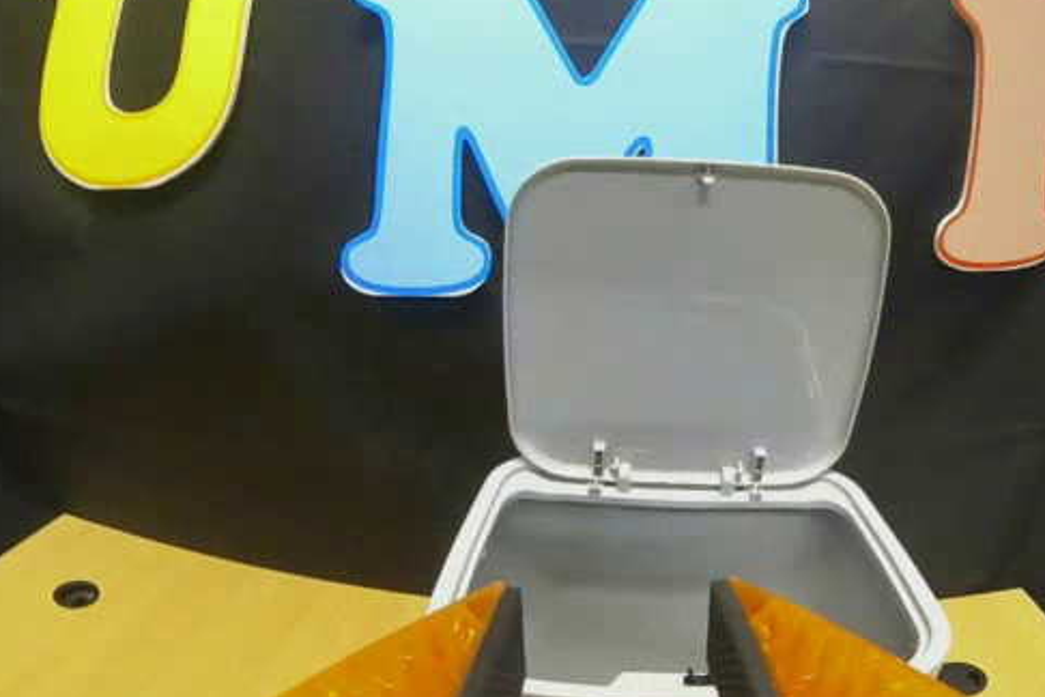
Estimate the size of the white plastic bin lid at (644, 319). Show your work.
Actual size ≈ 18.9 cm
Opposite edges: (503, 312), (874, 333)
Size in the image = √((874 - 503)² + (333 - 312)²) = 372 px
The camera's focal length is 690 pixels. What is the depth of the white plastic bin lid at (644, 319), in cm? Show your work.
Depth = focal length · actual size / size in the image = 690 · 18.9 / 372 = 35.1 cm
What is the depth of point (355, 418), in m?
0.546
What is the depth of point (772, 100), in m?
0.487
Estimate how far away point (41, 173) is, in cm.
49.1
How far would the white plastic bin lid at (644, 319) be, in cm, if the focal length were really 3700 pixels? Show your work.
Depth = focal length · actual size / size in the image = 3700 · 18.9 / 372 = 188.0 cm
